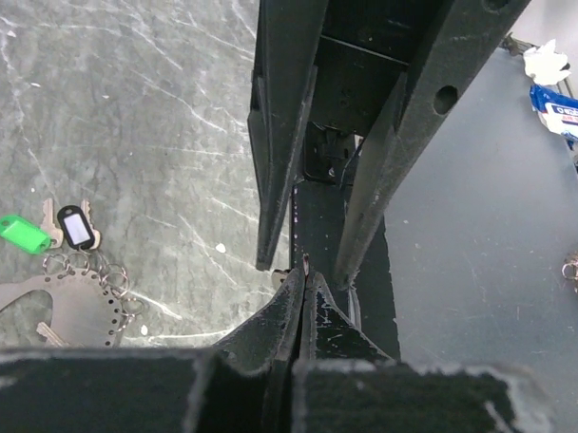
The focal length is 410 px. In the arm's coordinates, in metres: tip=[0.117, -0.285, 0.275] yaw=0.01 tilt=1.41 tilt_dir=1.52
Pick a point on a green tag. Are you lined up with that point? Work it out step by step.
Green tag: pixel (16, 230)
Going straight down, the gripper lands at: (225, 385)
Offset right in the picture ≈ -0.200 m
Offset up in the picture ≈ 0.118 m
Picture right, in the arm's axes = (cos(yaw), sin(yaw)) = (cos(0.01), sin(0.01)) = (1.000, 0.010)
Picture up, in the arm's axes = (-sin(yaw), cos(yaw)) = (-0.010, 1.000)
Move = offset right × picture right + offset up × picture up = -0.200 × (1.000, 0.010) + 0.118 × (-0.010, 1.000) = (-0.201, 0.116) m
New position = tip + move = (0.117, -0.285) + (-0.201, 0.116) = (-0.084, -0.169) m
Distance to move = √((-0.201)² + 0.116²) = 0.232 m
Lined up (within 0.02 m)? 0.232 ≥ 0.02, so no
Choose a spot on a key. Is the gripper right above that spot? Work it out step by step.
Key: pixel (55, 233)
Going straight down, the gripper lands at: (225, 385)
Offset right in the picture ≈ -0.170 m
Offset up in the picture ≈ 0.121 m
Picture right, in the arm's axes = (cos(yaw), sin(yaw)) = (cos(0.01), sin(0.01)) = (1.000, 0.010)
Picture up, in the arm's axes = (-sin(yaw), cos(yaw)) = (-0.010, 1.000)
Move = offset right × picture right + offset up × picture up = -0.170 × (1.000, 0.010) + 0.121 × (-0.010, 1.000) = (-0.171, 0.119) m
New position = tip + move = (0.117, -0.285) + (-0.171, 0.119) = (-0.054, -0.166) m
Distance to move = √((-0.171)² + 0.119²) = 0.208 m
Lined up (within 0.02 m)? 0.208 ≥ 0.02, so no
